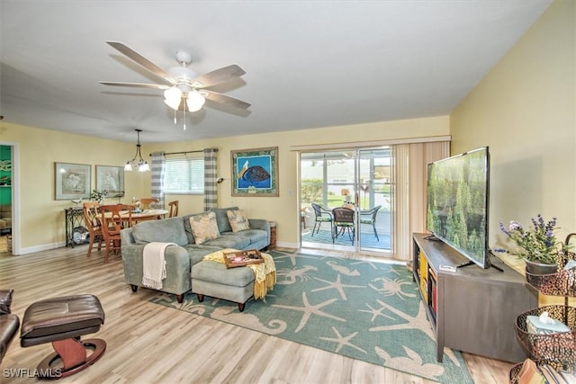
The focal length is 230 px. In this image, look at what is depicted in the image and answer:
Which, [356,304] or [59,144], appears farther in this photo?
[59,144]

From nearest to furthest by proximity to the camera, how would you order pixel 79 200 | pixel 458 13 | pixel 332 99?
pixel 458 13
pixel 332 99
pixel 79 200

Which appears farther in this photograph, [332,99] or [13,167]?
[13,167]

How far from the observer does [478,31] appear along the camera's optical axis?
177 centimetres

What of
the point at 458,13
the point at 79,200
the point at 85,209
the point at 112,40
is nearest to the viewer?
the point at 458,13

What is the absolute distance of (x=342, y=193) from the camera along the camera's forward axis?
5633 millimetres

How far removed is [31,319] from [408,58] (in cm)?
364

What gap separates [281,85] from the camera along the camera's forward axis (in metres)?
2.76

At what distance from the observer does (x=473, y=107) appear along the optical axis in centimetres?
284

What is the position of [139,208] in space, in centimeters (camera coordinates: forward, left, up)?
(518, 328, -36)

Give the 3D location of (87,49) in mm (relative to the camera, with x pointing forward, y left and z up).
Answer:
(1994, 1709, 1214)

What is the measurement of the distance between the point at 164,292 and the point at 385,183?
3.96m

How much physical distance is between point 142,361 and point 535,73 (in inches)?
144

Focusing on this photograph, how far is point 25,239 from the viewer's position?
4.62 m

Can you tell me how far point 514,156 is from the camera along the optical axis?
1975 mm

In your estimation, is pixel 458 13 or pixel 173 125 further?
pixel 173 125

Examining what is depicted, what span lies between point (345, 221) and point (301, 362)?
11.2 feet

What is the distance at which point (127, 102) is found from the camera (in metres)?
3.25

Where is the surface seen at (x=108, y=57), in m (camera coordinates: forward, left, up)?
(2.10, 1.61, 1.21)

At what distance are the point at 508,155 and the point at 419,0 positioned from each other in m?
1.53

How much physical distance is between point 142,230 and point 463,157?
12.2 ft

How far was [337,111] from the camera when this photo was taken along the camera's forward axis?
3742 mm

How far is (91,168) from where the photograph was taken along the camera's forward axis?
5.63 m
